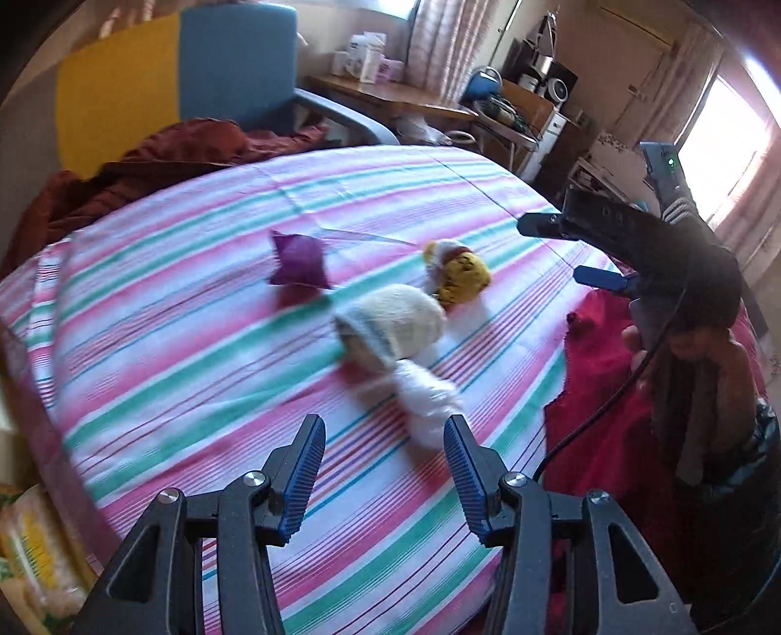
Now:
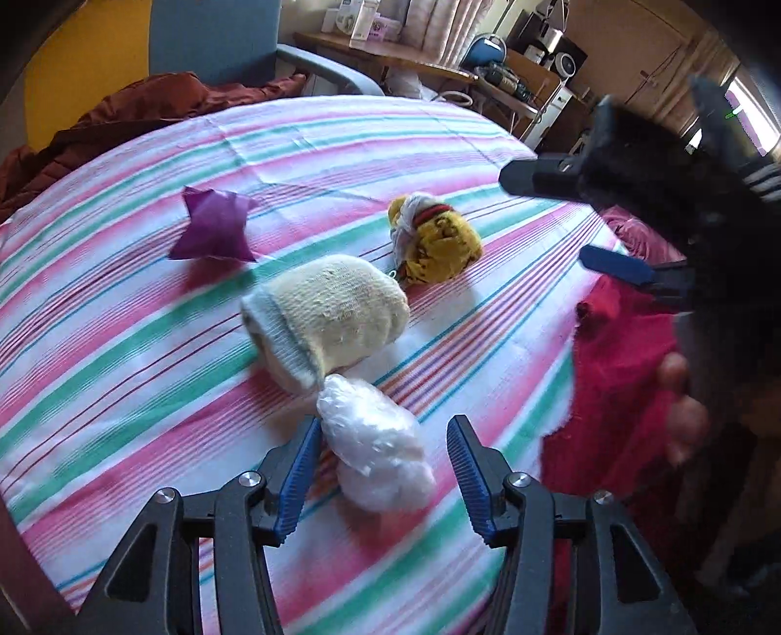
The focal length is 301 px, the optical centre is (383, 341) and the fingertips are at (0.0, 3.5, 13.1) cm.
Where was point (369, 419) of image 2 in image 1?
[428, 384]
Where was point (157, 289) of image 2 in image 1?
[254, 306]
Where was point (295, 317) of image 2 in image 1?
[378, 322]
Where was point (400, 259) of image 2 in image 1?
[435, 287]
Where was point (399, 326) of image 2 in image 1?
[440, 330]
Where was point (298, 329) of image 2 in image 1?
[381, 330]
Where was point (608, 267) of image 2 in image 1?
[596, 281]
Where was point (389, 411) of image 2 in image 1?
[440, 381]
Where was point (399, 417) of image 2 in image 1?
[447, 384]
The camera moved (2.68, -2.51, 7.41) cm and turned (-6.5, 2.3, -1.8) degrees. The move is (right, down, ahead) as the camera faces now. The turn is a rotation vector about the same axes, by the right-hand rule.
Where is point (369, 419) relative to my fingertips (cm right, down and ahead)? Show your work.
Same point in image 1: (428, 384)
Lens distortion: small
With the camera's turn undone = (428, 384) rotated by (6.5, -2.3, 1.8) degrees = (415, 351)
Shift in y = 351 − 419 = -68 px
Pixels from centre = 351 − 341 = 10 px
Depth = (focal length × move down − pixels from centre × move ahead) / shift = (301 × (-2.51) − 10 × 7.41) / (-68) = (-755.51 − 74.1) / (-68) = -829.61 / (-68) = 12.2 cm
Right of the camera = (x − centre x) × depth / focal length = (369 − 383) × 12.2 / 301 = -0.6 cm
Down from the camera = (y − centre y) × depth / focal length = (419 − 341) × 12.2 / 301 = 3.2 cm
Offset = (right, down, depth) − fingertips = (-0.6, 3.2, 12.2) − (0.0, 3.5, 13.1) = (-0.6, -0.3, -0.9) cm
If I closed now, would that point be between the fingertips? yes
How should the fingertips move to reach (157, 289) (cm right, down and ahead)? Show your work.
Same point in image 1: (254, 306)
Lens distortion: too large to triangulate
Depth ≈ 14.6 cm
Right of the camera ≈ -14.1 cm
Down from the camera ≈ -3.2 cm
Offset = (right, down, depth) − fingertips = (-14.1, -3.2, 14.6) − (0.0, 3.5, 13.1) = (-14.1, -6.7, 1.5) cm
If I closed now, would that point be between the fingertips? no
